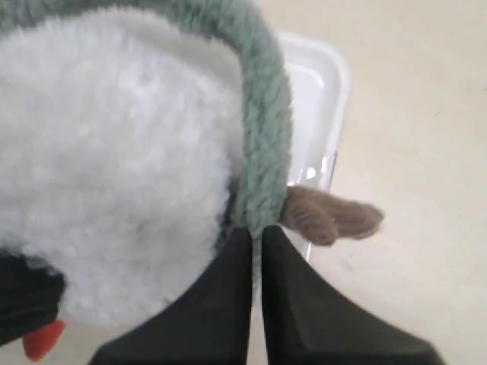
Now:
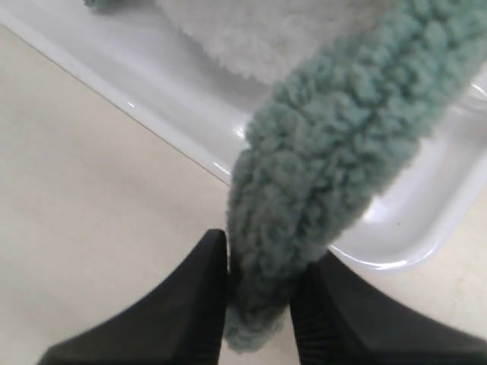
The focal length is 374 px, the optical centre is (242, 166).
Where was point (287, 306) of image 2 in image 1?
on the gripper
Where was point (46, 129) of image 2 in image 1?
out of view
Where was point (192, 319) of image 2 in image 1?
on the gripper
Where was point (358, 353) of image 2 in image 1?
on the gripper
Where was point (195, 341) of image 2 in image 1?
on the gripper
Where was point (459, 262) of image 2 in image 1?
hidden
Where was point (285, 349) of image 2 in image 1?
hidden
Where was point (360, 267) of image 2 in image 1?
hidden
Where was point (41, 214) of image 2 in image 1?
out of view
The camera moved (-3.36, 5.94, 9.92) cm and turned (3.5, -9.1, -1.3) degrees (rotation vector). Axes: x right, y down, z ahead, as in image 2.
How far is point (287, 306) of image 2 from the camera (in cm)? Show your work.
Same point in image 1: it moves with the camera, so can't triangulate
Estimated depth ≈ 10.6 cm
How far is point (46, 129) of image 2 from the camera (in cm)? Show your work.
Same point in image 1: out of view, so can't triangulate
Estimated depth ≈ 19.7 cm
